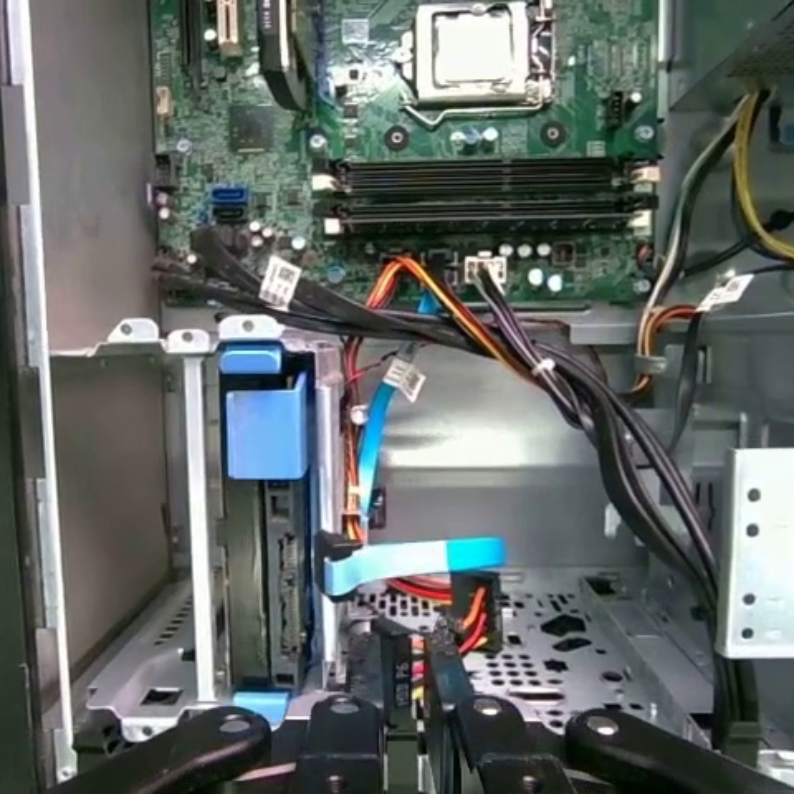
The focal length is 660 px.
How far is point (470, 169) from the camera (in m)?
0.310
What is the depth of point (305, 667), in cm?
21.2
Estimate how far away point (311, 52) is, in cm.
28.5
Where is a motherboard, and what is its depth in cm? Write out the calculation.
Location: (343, 136)
Edge pixels: (156, 153), (659, 153)
Span in pixels = 659 − 156 = 503 px
True span ≈ 24.3 cm
Depth = focal length × true span ÷ span in pixels = 660 × 24.3 ÷ 503 = 31.9 cm
